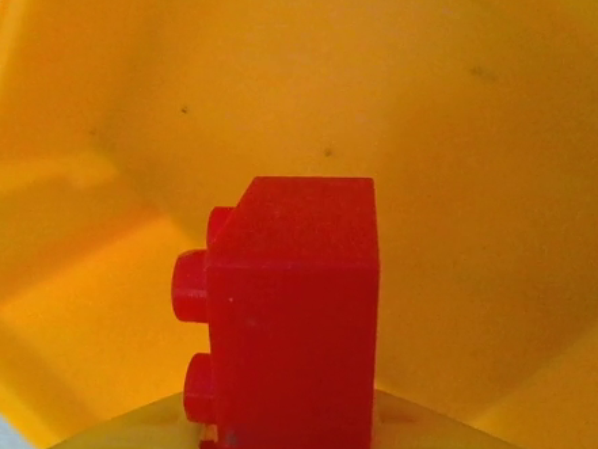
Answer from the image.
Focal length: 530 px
Range to the yellow-orange bin at pixel (252, 56)?
A) 14 centimetres
B) 4 centimetres
C) 7 centimetres
Answer: A) 14 centimetres
Is pixel (495, 11) at less than 20 centimetres from the camera?
A) No
B) Yes
Answer: B) Yes
Does the camera see pixel (23, 422) from a shorter distance than pixel (102, 327)?
A) No
B) Yes
Answer: B) Yes
Between pixel (110, 225) and pixel (533, 143), what's closest to the camera?
A) pixel (533, 143)
B) pixel (110, 225)
Answer: A) pixel (533, 143)
Estimate depth: pixel (383, 57).
A) 7 centimetres
B) 13 centimetres
Answer: B) 13 centimetres
what is distance between pixel (533, 143) and the yellow-orange bin at pixel (252, 56)
A) 7 centimetres
B) 16 centimetres
Answer: A) 7 centimetres
what is distance of pixel (425, 64) to the camera
A) 4 centimetres
B) 7 centimetres
C) 13 centimetres
Answer: C) 13 centimetres
